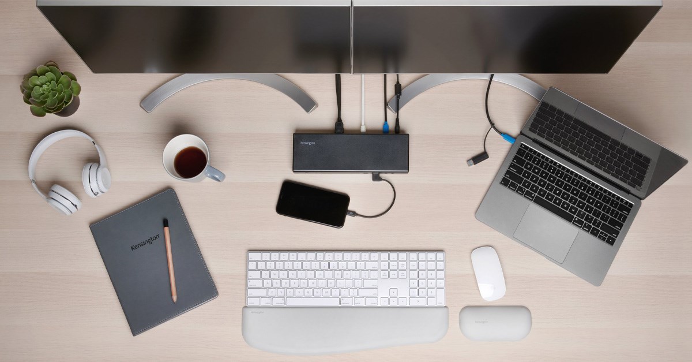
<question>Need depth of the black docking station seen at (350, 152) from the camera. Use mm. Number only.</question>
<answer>1057</answer>
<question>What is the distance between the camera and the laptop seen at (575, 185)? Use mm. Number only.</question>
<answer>1033</answer>
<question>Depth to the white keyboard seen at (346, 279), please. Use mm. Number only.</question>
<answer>1040</answer>
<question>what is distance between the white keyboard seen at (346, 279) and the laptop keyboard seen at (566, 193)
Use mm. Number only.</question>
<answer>500</answer>
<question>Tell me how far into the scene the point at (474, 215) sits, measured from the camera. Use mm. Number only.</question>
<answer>1058</answer>
